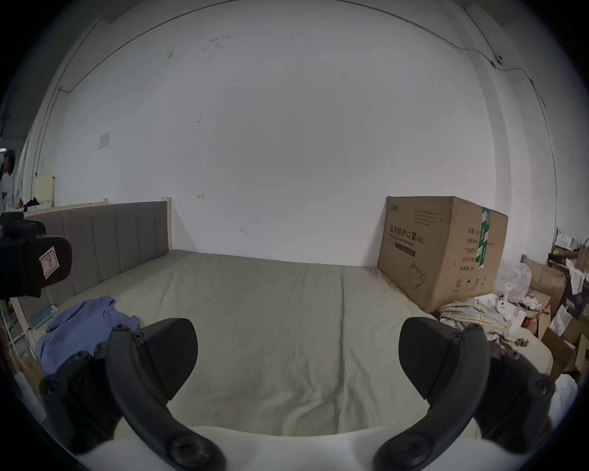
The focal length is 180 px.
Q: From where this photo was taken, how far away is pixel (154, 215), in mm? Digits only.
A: 934
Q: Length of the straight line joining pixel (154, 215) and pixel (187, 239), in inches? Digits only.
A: 12.1
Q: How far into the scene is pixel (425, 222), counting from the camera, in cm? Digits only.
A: 70.1
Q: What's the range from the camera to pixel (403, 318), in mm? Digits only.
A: 565
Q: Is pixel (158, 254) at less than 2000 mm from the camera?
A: yes
